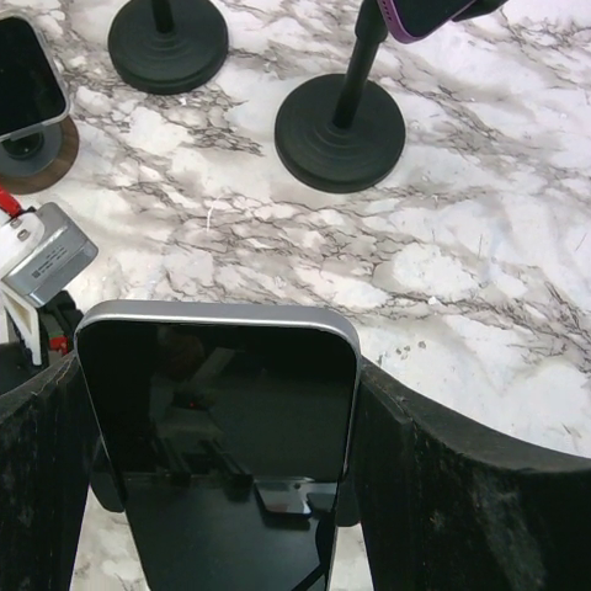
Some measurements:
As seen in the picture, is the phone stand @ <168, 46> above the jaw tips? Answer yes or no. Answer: Yes.
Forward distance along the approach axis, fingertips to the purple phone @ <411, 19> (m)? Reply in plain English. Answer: Moving straight along its axis, the tool tip reaches the level of the purple phone @ <411, 19> after 0.142 metres.
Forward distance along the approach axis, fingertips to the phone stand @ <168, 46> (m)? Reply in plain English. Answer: Moving straight along its axis, the tool tip reaches the level of the phone stand @ <168, 46> after 0.373 metres.
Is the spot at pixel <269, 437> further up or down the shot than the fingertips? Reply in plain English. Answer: The spot at pixel <269, 437> is further down in the shot.
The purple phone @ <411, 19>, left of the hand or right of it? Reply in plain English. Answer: To bring the tool in line with the purple phone @ <411, 19>, nudge it right.
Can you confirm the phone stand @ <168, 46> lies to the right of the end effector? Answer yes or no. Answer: no
